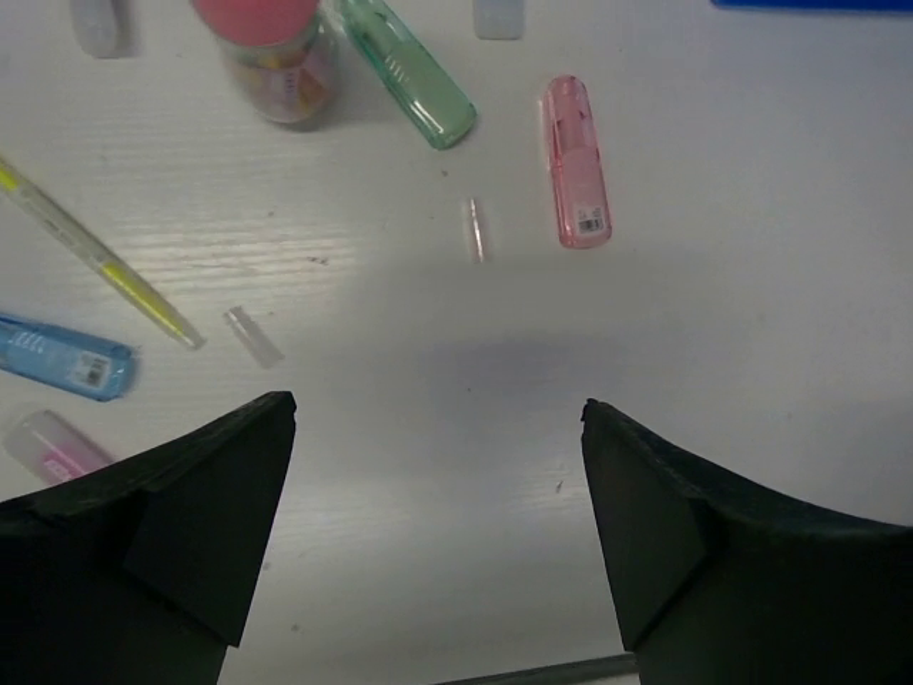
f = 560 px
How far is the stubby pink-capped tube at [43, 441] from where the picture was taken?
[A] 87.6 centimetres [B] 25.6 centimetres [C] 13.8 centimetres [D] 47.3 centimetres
B

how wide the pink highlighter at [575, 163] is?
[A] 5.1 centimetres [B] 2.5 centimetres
B

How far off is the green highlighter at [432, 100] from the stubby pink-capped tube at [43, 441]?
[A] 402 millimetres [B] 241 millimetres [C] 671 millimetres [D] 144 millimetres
B

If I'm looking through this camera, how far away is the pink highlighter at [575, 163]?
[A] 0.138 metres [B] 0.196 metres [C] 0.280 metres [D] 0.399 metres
C

